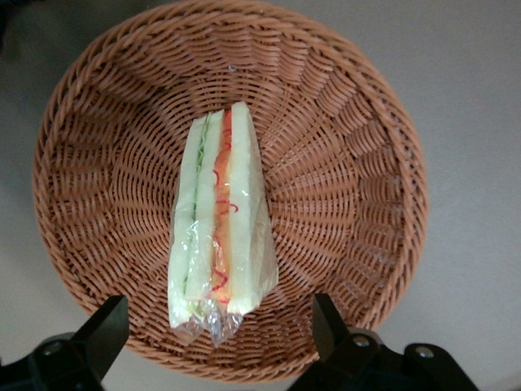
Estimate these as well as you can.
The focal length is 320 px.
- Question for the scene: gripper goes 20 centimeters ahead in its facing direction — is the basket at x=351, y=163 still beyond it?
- no
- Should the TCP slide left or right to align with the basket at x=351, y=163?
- right
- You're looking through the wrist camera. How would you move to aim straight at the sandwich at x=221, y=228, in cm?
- left 1.2 centimeters, up 3.2 centimeters
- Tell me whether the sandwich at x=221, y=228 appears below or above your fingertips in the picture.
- above
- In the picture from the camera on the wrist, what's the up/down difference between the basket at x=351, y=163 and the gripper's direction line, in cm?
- up 6.6 centimeters
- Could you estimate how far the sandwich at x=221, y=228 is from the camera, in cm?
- 18.3 centimeters
